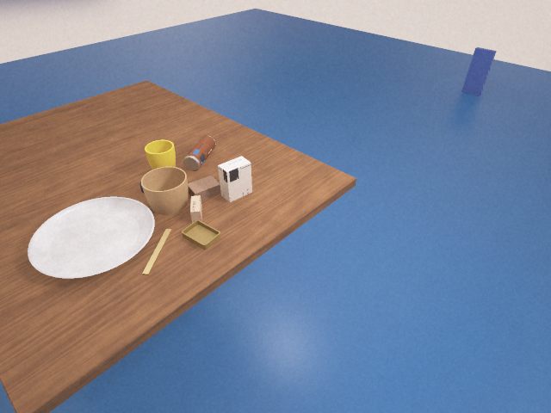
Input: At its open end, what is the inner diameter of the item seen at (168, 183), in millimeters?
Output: 106mm
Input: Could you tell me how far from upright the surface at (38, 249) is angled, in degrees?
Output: 65°
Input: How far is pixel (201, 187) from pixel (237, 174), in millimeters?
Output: 112mm
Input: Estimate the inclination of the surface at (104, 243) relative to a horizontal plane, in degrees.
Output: 0°
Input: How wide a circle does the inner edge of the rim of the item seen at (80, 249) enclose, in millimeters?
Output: 266mm
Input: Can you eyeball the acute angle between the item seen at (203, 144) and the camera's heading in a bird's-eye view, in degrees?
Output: 14°
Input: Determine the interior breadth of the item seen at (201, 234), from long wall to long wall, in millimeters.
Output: 50mm
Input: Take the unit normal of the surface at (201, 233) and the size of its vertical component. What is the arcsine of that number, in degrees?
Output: 90°
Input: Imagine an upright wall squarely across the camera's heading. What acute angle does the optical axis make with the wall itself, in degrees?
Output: 51°
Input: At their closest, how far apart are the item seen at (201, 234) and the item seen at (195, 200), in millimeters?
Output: 7mm
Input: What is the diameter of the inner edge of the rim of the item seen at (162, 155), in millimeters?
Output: 71mm
